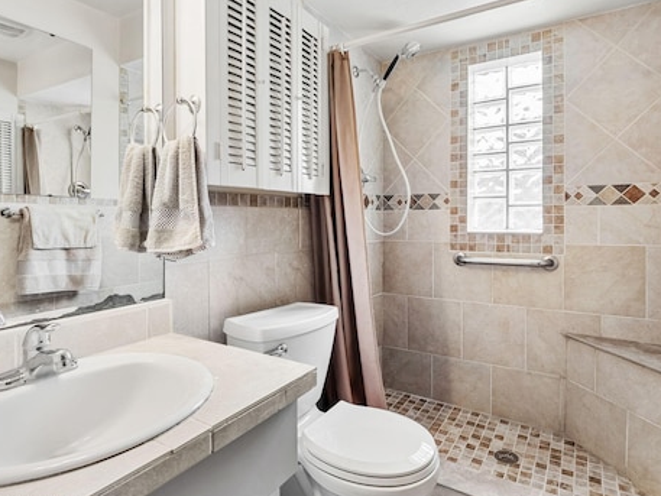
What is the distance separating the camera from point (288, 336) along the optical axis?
4.77 feet

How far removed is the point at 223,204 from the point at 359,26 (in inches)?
48.3

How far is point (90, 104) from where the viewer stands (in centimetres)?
112

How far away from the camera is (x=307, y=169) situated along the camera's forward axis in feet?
5.37

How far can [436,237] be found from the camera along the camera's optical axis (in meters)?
2.27

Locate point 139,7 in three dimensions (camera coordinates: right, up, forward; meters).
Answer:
(-0.57, 0.73, 1.20)

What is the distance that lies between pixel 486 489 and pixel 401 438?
1.66ft

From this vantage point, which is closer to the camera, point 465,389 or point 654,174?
point 654,174

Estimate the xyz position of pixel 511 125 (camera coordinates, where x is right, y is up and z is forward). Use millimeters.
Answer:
(968, 659, 2056)

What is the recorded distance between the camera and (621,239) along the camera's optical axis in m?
1.80

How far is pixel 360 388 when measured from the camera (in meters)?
1.93

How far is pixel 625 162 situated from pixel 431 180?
3.03 ft

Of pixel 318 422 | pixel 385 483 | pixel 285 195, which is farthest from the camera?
pixel 285 195

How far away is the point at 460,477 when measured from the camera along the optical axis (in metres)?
1.64

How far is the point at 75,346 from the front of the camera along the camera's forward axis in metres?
1.08

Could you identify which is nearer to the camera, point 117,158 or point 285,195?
point 117,158

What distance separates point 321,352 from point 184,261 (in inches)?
24.7

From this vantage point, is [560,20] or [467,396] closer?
[560,20]

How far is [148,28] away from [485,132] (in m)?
1.68

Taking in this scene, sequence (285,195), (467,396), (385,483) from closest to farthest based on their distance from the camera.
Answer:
(385,483) < (285,195) < (467,396)

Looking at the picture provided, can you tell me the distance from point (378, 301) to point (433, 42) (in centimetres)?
150

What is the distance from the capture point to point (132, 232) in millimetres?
1173

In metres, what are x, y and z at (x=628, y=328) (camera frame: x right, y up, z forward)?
(1.38, -0.37, 1.81)
